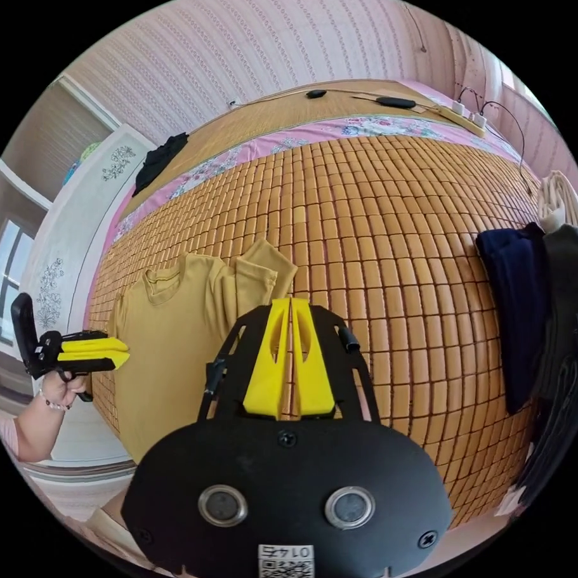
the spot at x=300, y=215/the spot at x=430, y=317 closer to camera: The spot at x=430, y=317
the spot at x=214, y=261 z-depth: 28.9 cm
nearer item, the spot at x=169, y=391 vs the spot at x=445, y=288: The spot at x=445, y=288
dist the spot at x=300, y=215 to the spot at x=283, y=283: 12.3 cm
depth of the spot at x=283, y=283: 24.9 cm
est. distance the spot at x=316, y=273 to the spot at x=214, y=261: 17.6 cm
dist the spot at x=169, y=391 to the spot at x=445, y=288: 47.4 cm
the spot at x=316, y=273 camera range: 23.9 cm
